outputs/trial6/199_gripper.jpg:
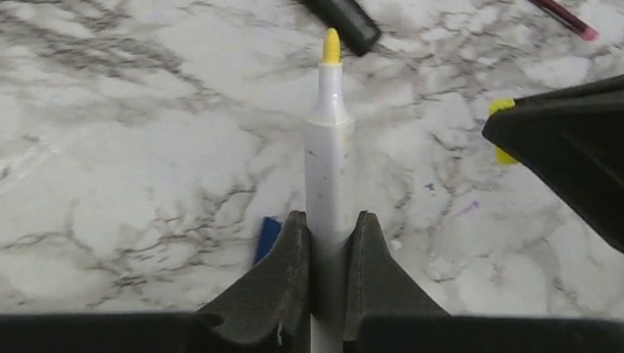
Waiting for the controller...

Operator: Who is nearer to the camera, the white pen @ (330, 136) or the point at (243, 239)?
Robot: The white pen @ (330, 136)
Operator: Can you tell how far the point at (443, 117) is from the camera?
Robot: 34.6 centimeters
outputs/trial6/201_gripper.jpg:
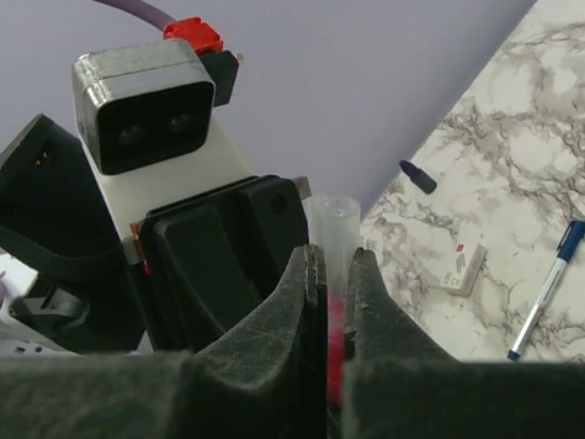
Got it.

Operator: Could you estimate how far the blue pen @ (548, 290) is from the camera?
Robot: 45.2 centimeters
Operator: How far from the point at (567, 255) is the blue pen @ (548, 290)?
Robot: 3.5 centimeters
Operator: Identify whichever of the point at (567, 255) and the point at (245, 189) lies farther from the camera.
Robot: The point at (567, 255)
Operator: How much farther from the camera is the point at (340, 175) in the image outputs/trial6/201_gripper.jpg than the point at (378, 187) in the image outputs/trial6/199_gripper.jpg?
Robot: 47.1 centimeters
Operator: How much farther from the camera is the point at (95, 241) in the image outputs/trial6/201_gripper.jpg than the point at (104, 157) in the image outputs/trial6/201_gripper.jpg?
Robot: 7.5 centimeters
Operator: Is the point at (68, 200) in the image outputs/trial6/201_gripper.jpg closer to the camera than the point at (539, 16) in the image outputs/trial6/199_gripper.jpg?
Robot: Yes
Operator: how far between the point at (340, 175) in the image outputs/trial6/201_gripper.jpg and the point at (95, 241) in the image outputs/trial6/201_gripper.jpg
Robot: 55.6 centimeters
